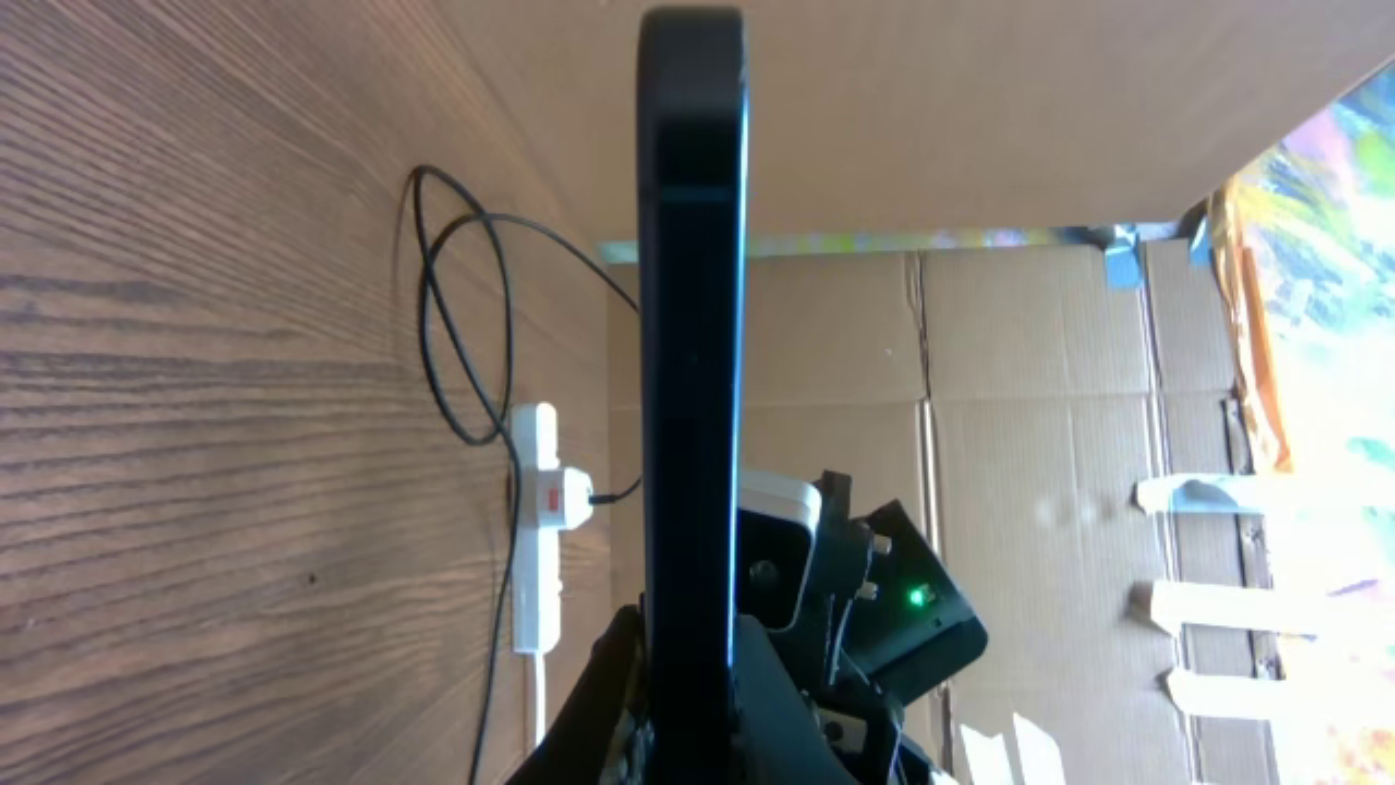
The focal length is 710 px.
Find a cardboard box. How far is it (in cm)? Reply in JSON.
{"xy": [999, 424], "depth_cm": 95.7}
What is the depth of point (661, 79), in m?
0.057
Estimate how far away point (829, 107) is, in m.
0.640
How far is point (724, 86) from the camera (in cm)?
5.8
